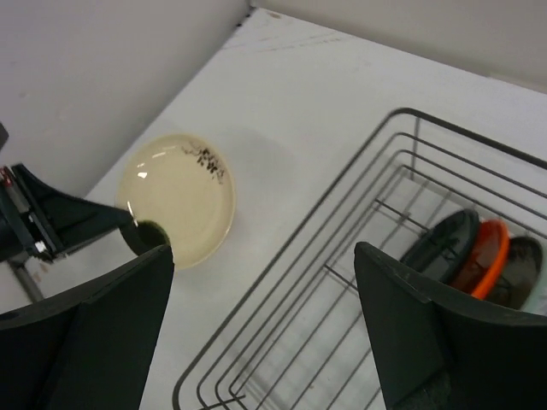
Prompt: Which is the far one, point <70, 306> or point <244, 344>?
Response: Point <244, 344>.

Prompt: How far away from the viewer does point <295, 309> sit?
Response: Approx. 43.9 centimetres.

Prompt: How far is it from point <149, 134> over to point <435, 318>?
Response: Approx. 67.1 centimetres.

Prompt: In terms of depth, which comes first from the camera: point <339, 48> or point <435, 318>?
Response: Point <435, 318>.

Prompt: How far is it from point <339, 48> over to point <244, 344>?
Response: Approx. 51.1 centimetres.

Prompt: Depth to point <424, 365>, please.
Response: Approx. 8.0 centimetres.

